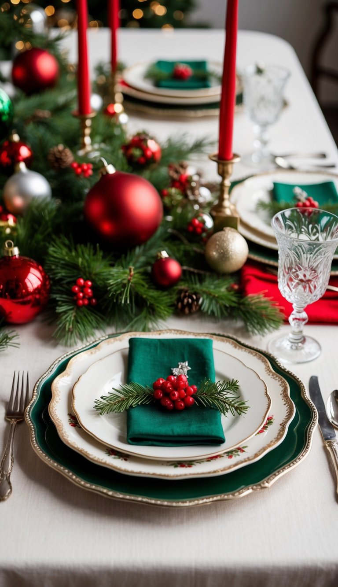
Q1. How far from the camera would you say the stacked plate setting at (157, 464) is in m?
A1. 0.993 meters.

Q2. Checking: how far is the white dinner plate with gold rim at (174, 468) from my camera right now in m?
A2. 0.986 meters.

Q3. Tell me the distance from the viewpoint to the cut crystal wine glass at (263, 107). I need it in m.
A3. 1.727 meters.

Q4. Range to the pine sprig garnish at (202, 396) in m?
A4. 1.062 meters.

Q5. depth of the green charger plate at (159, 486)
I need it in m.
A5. 0.983 meters.

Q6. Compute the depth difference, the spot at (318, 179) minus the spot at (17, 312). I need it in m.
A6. 0.353 meters.

